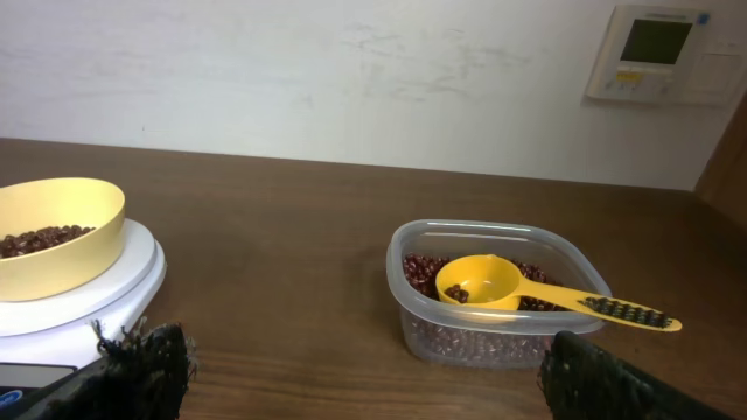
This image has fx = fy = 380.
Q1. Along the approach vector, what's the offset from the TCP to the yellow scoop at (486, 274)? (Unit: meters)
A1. roughly 0.192 meters

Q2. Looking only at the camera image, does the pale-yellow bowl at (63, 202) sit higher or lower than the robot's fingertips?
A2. higher

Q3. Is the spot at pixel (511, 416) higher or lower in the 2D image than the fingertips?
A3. lower

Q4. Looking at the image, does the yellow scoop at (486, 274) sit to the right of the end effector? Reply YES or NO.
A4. YES

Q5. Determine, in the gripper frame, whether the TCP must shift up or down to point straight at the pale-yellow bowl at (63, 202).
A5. down

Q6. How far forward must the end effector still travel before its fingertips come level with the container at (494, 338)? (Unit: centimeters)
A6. roughly 13.0 centimeters

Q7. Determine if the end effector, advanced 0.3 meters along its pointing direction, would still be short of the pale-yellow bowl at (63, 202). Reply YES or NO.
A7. NO

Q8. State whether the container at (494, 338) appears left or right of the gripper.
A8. right

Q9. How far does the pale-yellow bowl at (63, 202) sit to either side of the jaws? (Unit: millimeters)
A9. 271 millimeters to the left

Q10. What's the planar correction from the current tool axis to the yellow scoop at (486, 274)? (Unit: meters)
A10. 0.095 meters to the right and 0.109 meters down

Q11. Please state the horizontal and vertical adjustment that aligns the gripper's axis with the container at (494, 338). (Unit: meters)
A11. 0.086 meters to the right and 0.120 meters down

